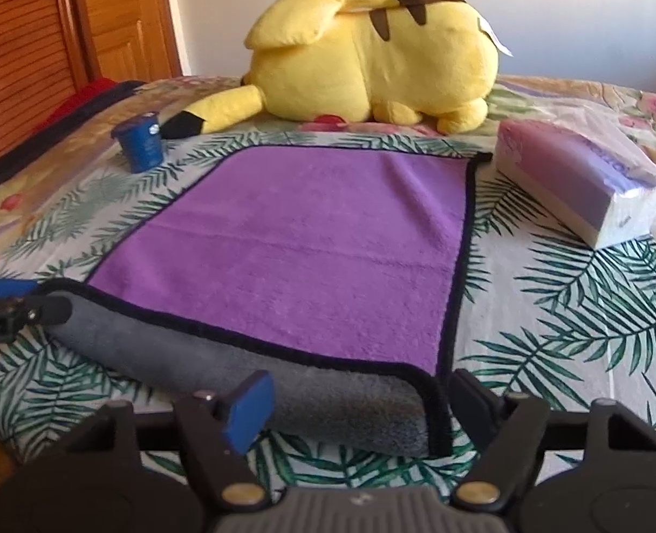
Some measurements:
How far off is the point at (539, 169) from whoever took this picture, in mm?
About 302 mm.
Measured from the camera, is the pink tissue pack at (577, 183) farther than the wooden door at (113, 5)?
no
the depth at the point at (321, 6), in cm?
The camera is 48.2 cm from the point at (321, 6).
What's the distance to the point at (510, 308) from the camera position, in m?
It's about 0.228 m away.
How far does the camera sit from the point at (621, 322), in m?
That's 0.204 m.
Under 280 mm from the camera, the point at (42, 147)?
no
